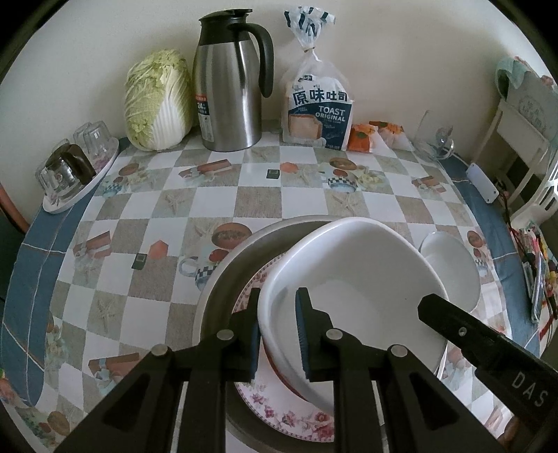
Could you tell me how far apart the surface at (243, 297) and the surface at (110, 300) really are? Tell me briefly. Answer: Somewhere around 19.7 centimeters.
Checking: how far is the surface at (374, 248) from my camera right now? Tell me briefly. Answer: Roughly 13.1 centimeters.
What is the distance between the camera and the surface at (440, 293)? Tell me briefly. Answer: Close to 10.6 centimeters.
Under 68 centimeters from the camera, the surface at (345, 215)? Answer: yes
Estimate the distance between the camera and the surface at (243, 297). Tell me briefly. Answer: Approximately 17.0 centimeters.
